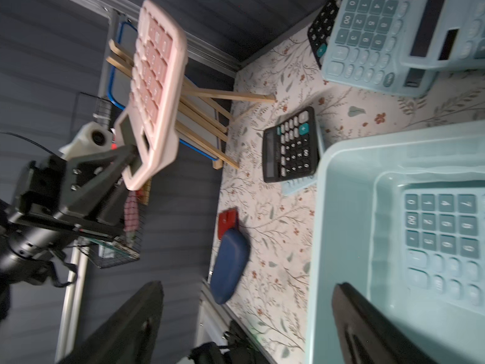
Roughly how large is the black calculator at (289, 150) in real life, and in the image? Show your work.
Real size ≈ 12.0 cm
Opposite edges: (287, 118), (292, 179)
Size in the image = √((292 − 287)² + (179 − 118)²) = 61 px
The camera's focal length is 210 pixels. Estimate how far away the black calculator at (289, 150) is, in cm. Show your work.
Depth = focal length × real size / size in the image = 210 × 12.0 / 61 = 41.3 cm
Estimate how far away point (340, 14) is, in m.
0.31
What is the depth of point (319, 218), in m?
0.23
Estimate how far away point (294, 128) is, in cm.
41.0
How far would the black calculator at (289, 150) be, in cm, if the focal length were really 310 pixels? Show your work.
Depth = focal length × real size / size in the image = 310 × 12.0 / 61 = 61.0 cm
